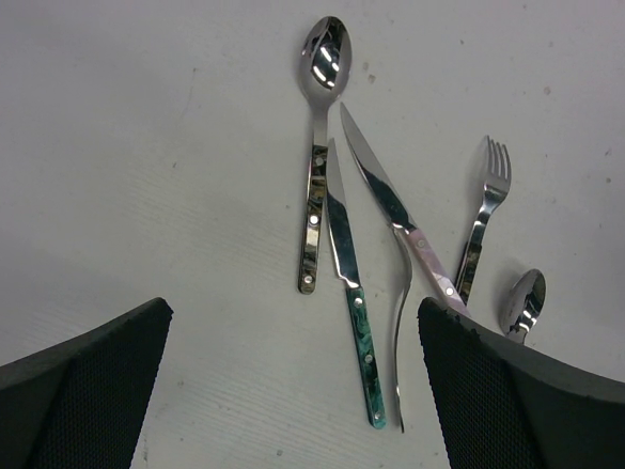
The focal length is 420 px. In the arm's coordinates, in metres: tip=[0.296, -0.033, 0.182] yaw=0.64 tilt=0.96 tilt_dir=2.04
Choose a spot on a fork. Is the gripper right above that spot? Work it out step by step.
Fork: at (498, 176)
Spot straight below the gripper: (242, 313)
Error right in the image ≈ 0.212 m
Error up in the image ≈ 0.117 m
Image right, in the arm's axes = (cos(yaw), sin(yaw)) = (cos(0.64), sin(0.64)) = (0.802, 0.597)
Image up, in the arm's axes = (-sin(yaw), cos(yaw)) = (-0.597, 0.802)
Move = error right × image right + error up × image up = 0.212 × (0.802, 0.597) + 0.117 × (-0.597, 0.802) = (0.100, 0.220) m
New position = tip + move = (0.296, -0.033) + (0.100, 0.220) = (0.396, 0.187) m
Length of the move = √(0.100² + 0.220²) = 0.242 m
Lined up (within 0.02 m)? 0.242 ≥ 0.02, so no
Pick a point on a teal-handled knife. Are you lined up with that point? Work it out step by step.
Teal-handled knife: at (339, 223)
Spot straight below the gripper: (242, 313)
Error right in the image ≈ 0.075 m
Error up in the image ≈ 0.072 m
Image right, in the arm's axes = (cos(yaw), sin(yaw)) = (cos(0.64), sin(0.64)) = (0.802, 0.597)
Image up, in the arm's axes = (-sin(yaw), cos(yaw)) = (-0.597, 0.802)
Move = error right × image right + error up × image up = 0.075 × (0.802, 0.597) + 0.072 × (-0.597, 0.802) = (0.017, 0.103) m
New position = tip + move = (0.296, -0.033) + (0.017, 0.103) = (0.313, 0.070) m
Length of the move = √(0.017² + 0.103²) = 0.104 m
Lined up (within 0.02 m)? 0.104 ≥ 0.02, so no
